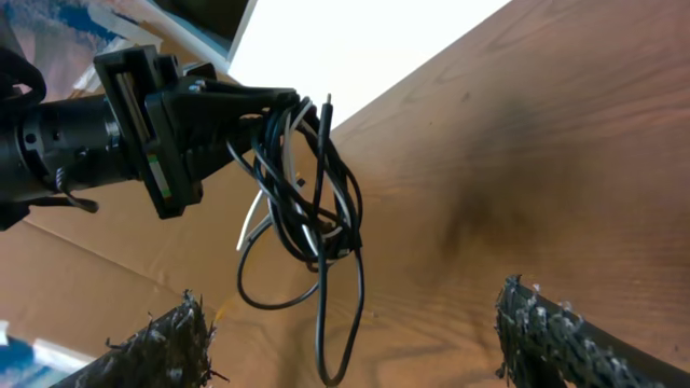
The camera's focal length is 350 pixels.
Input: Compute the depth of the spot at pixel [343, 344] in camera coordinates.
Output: 15.9 in
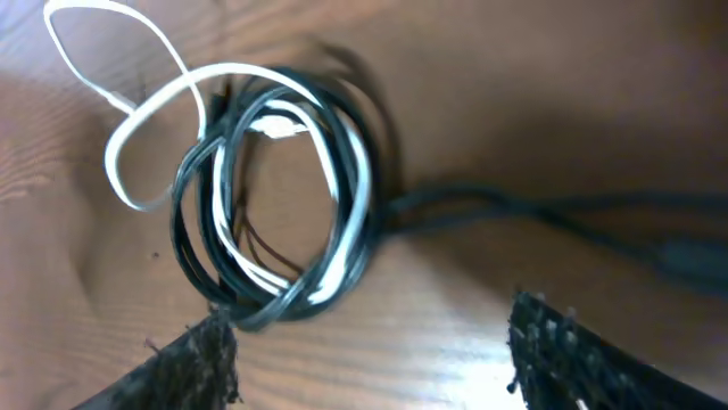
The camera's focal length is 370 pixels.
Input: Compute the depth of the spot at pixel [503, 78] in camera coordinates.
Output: 5.4 in
